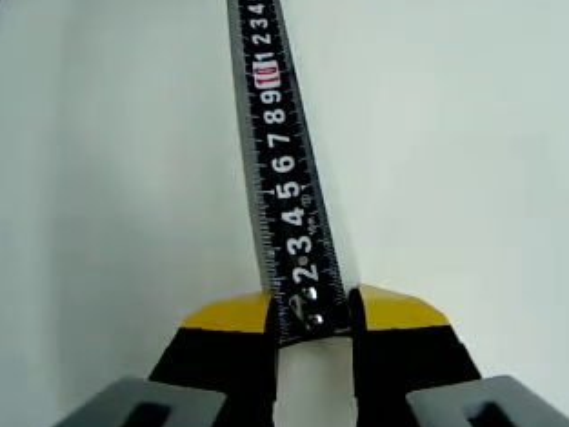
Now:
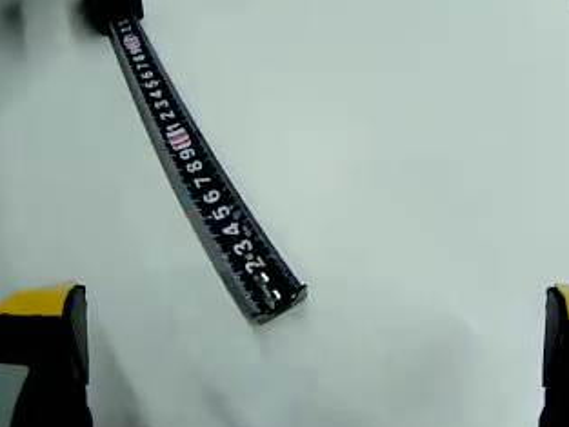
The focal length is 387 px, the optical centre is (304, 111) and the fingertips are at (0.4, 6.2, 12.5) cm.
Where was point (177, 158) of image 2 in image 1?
[256, 99]
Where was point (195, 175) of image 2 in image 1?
[272, 128]
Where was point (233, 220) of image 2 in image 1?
[298, 202]
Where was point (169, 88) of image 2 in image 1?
[274, 6]
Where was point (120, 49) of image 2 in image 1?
out of view
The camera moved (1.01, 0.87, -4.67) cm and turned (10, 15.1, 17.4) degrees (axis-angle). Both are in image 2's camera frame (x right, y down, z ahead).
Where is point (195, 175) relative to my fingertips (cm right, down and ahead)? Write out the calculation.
Same point in image 1: (272, 128)
Lens distortion: small
Corrected for the turn = (272, 128) rotated by (-10, -15.1, -17.4) degrees = (182, 225)
Parallax in y = 225 - 175 = 50 px
Pixels from centre = 225 - 111 = 114 px
Depth = (focal length × move down - pixels from centre × move ahead) / parallax = (387 × 0.87 - 114 × (-4.67)) / 50 = (336.69 - (-532.38)) / 50 = 869.07 / 50 = 17.4 cm
Right of the camera ≈ -5.1 cm
Down from the camera ≈ 3.0 cm
From the fingertips = (right, down, depth) - fingertips = (-5.1, 3.0, 17.4) - (0.4, 6.2, 12.5) = (-5.5, -3.2, 4.9) cm
Would closing now pinch that exact spot? no
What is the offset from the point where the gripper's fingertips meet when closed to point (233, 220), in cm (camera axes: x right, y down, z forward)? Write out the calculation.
Same point in image 1: (298, 202)
Lens distortion: small
Corrected for the turn = (298, 202) rotated by (-10, -15.1, -17.4) degrees = (233, 294)
Parallax in y = 294 - 220 = 74 px
Pixels from centre = 294 - 111 = 183 px
Depth = (focal length × move down - pixels from centre × move ahead) / parallax = (387 × 0.87 - 183 × (-4.67)) / 74 = (336.69 - (-854.61)) / 74 = 1191.3 / 74 = 16.1 cm
Right of the camera ≈ -3.1 cm
Down from the camera ≈ 4.7 cm
From the fingertips = (right, down, depth) - fingertips = (-3.1, 4.7, 16.1) - (0.4, 6.2, 12.5) = (-3.5, -1.5, 3.6) cm
Would closing now pinch that exact spot? no
